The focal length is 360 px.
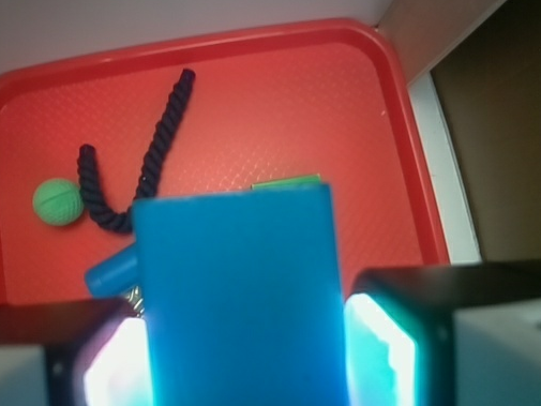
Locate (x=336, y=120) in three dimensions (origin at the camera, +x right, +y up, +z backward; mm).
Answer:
(65, 81, -348)

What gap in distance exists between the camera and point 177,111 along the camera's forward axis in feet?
1.072

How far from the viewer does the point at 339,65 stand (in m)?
0.359

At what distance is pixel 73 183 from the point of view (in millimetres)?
299

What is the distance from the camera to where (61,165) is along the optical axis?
323 mm

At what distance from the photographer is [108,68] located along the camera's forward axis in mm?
333

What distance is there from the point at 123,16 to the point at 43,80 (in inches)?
4.36

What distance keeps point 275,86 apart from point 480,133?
19.9 centimetres

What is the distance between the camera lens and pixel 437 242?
1.081 ft

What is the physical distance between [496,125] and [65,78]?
40.9 cm

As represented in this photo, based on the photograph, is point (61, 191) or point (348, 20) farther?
point (348, 20)

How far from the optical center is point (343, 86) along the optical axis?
0.355m

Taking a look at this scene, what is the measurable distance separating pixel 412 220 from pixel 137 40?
31.6cm

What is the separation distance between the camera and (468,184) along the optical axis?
35.7 cm

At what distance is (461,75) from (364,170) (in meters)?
0.132

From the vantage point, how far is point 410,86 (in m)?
0.366

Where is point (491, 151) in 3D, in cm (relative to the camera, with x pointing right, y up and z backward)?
(20.2, 4.7, -32.4)

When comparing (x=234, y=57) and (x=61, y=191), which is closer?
(x=61, y=191)

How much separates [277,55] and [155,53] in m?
0.122

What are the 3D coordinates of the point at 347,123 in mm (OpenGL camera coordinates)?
(76, 77, -348)
